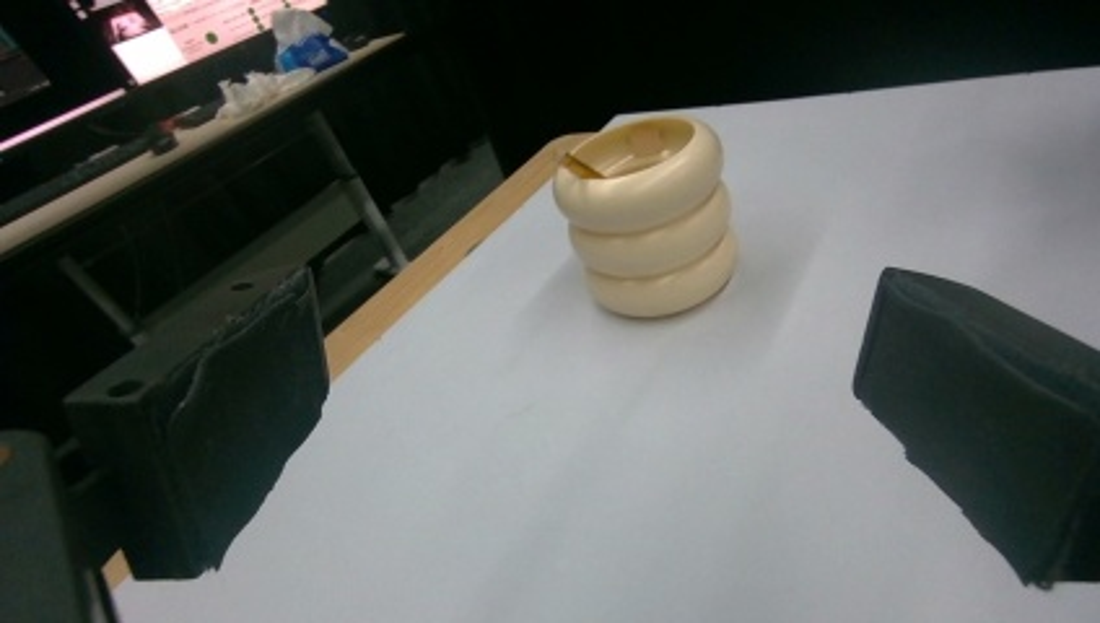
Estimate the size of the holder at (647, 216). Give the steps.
Actual size ~ 13.3 cm
Edge pixels: (629, 116), (659, 314)
Size in pixels = sqrt((659 - 629)**2 + (314 - 116)**2) = 200 px
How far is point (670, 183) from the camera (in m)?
0.303
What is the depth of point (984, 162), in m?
0.379
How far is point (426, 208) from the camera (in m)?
2.467
